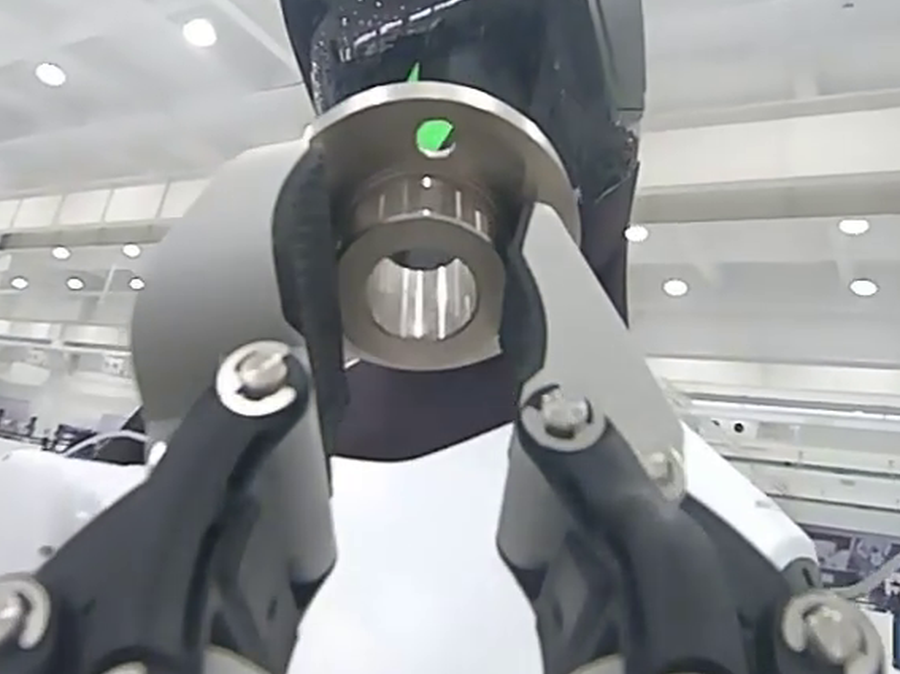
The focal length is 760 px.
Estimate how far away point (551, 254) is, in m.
0.116
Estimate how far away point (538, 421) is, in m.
0.090
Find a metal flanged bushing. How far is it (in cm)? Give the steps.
Position in the image: (432, 173)
Opposite edges: (427, 83), (476, 360)
Size in the image = √((476 - 427)² + (360 - 83)²) = 281 px
True size ≈ 5.2 cm
Depth = focal length · true size / size in the image = 760 · 5.2 / 281 = 14.1 cm
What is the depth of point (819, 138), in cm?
426.3
